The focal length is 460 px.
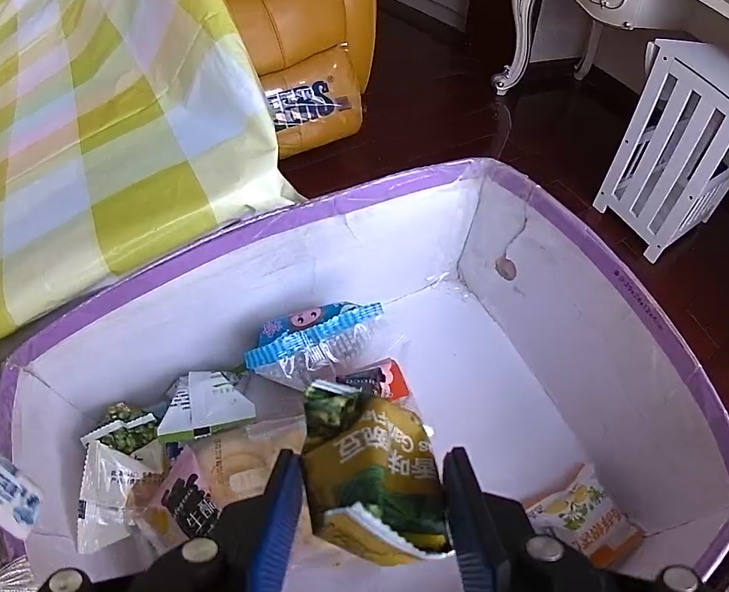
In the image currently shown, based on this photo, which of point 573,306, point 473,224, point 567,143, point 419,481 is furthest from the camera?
point 567,143

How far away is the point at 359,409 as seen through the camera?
0.384ft

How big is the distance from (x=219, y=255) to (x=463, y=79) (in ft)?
4.889

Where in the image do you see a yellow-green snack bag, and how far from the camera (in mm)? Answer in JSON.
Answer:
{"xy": [377, 478], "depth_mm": 100}

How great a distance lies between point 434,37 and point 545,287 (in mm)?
1773

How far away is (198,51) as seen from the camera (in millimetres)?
234

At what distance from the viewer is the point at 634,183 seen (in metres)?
0.936

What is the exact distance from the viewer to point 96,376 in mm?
235

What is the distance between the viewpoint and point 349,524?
96 millimetres

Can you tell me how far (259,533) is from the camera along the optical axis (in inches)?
3.13

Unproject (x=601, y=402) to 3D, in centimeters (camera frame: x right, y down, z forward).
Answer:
(14.3, 6.1, 24.8)

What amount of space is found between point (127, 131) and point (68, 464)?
197mm

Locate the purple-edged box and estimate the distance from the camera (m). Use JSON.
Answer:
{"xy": [661, 333], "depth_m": 0.197}

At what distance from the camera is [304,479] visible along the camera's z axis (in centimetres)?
11.1

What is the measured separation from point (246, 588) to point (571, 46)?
6.082 ft

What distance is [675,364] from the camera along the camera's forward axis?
191 mm

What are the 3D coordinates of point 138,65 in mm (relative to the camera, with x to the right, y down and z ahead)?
(-157, -166, 269)

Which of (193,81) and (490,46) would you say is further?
(490,46)

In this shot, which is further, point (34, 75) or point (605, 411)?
point (34, 75)
